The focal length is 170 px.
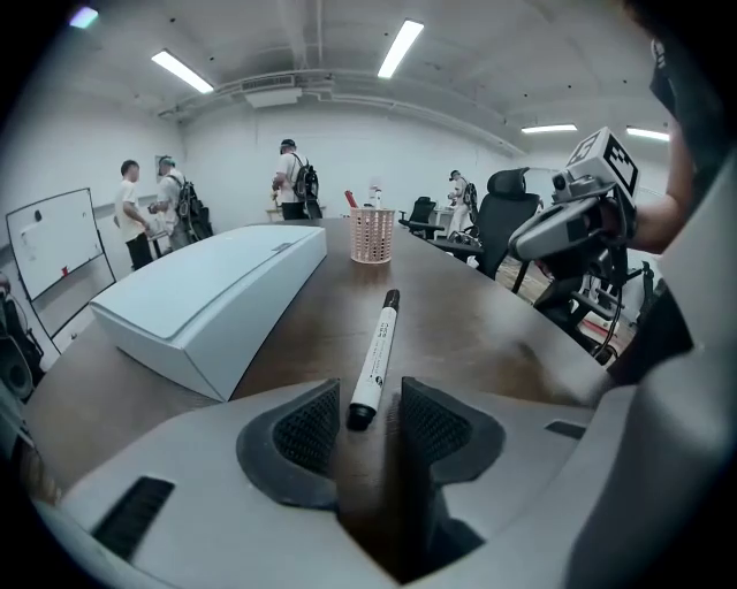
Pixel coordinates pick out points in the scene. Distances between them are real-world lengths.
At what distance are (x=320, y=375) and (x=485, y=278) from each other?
321mm

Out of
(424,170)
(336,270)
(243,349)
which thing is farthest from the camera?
(424,170)

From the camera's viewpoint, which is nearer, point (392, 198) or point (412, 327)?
point (412, 327)

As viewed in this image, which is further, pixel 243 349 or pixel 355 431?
pixel 243 349

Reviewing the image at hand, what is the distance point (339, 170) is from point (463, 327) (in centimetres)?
394.7

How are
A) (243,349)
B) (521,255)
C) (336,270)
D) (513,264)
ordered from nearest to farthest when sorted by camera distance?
(243,349) → (521,255) → (336,270) → (513,264)

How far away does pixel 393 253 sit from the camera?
392 mm

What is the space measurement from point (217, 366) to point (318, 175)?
13.045ft

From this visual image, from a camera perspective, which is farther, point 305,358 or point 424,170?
point 424,170

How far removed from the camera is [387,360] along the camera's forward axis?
0.419 ft

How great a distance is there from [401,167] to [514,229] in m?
3.56

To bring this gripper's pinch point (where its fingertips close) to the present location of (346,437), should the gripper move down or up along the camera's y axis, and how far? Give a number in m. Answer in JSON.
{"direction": "down", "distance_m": 0.032}

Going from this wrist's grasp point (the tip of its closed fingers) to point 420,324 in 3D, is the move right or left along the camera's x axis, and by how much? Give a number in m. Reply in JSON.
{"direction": "right", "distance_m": 0.046}

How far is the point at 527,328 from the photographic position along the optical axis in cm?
17.2

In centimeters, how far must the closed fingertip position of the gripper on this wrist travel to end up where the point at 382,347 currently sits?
2.6

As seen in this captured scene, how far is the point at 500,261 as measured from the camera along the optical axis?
74.4 cm

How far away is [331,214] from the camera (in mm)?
3477

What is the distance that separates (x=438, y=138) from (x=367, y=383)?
16.044 ft

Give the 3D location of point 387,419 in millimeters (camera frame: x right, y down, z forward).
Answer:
(11, 80, 96)

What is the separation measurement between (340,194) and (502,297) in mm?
3815

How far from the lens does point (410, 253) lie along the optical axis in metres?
0.40

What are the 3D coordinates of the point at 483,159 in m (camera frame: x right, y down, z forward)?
(2.925, -3.501, 3.362)

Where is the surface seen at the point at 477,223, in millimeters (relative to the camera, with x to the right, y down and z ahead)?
(705, -463, 995)

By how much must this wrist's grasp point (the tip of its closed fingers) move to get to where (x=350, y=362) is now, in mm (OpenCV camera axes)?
(-24, 3, 25)

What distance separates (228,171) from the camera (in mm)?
2569

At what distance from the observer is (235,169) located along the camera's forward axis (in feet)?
8.51

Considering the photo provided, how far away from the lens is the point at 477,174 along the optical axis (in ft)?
11.59
